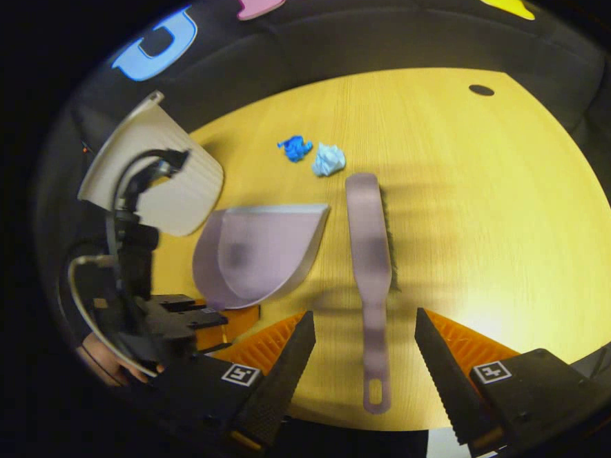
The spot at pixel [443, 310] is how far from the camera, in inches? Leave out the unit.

6.8

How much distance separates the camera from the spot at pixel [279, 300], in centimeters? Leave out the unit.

25.7

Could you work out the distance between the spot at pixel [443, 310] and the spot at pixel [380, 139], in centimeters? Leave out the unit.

26.9

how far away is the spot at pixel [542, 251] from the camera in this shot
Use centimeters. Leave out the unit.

13.5

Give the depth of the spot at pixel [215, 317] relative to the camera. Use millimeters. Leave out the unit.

186

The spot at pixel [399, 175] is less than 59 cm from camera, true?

yes

